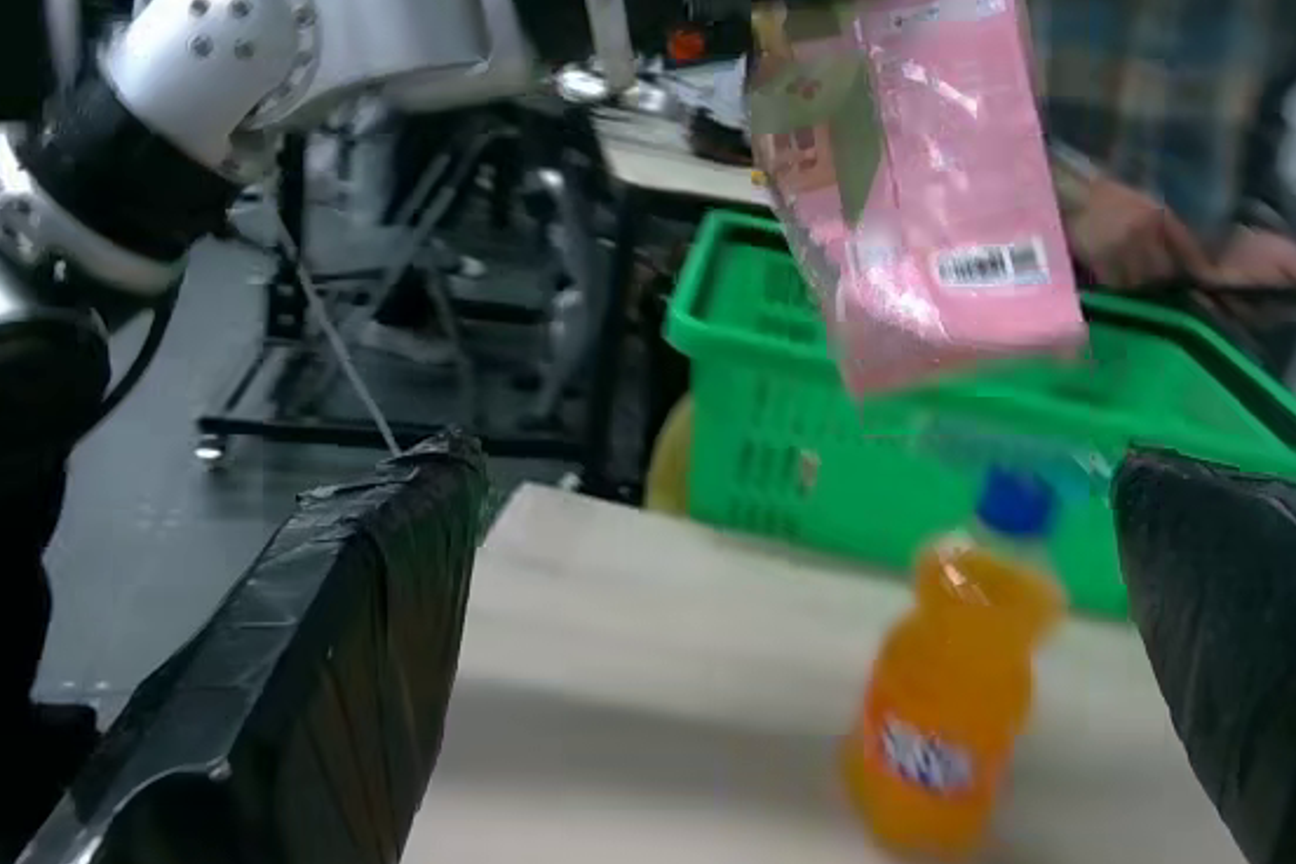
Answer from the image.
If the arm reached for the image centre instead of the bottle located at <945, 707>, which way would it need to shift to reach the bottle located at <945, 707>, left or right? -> Right.
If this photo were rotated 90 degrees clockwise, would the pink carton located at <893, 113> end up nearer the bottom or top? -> Bottom.
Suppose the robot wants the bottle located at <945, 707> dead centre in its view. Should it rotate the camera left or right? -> Right.
